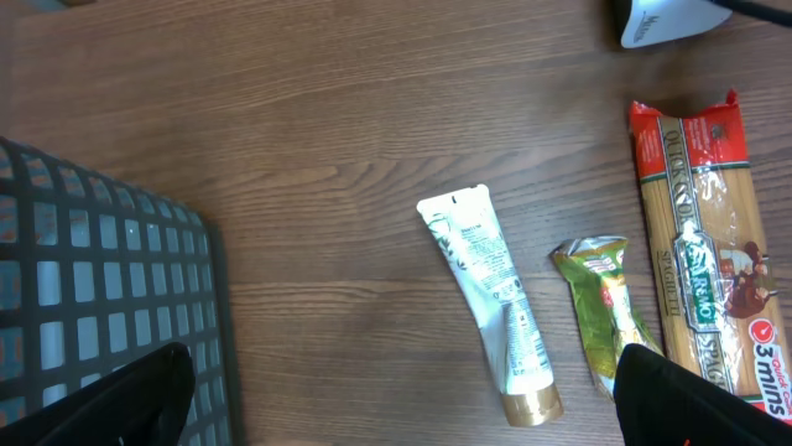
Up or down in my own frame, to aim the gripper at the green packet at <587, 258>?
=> The gripper should go down.
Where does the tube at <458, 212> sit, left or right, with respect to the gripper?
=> Right for the tube at <458, 212>.
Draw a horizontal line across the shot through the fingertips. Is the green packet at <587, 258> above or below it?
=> The green packet at <587, 258> appears above the fingertips in the shot.
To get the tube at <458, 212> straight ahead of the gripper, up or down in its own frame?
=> It's down.
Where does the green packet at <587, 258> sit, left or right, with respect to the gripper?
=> Right for the green packet at <587, 258>.
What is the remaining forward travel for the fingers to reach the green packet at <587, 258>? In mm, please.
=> 207 mm from the fingertips.
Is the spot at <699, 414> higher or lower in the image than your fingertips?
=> In the image, the spot at <699, 414> appears lower than the fingertips.
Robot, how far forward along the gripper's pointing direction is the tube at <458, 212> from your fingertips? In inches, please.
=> 10.6 in forward.
